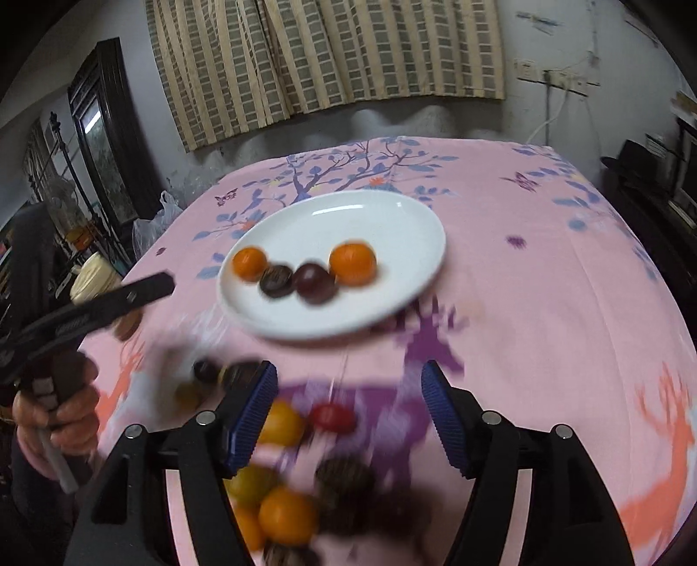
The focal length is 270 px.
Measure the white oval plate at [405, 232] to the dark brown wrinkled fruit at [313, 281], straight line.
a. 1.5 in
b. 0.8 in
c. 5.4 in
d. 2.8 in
c. 5.4 in
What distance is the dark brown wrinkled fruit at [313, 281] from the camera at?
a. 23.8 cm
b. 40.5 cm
a. 23.8 cm
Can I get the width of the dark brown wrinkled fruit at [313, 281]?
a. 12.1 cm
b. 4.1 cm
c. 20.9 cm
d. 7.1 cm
b. 4.1 cm
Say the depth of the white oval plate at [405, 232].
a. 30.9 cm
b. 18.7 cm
a. 30.9 cm
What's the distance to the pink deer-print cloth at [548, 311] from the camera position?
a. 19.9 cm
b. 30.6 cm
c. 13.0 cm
a. 19.9 cm
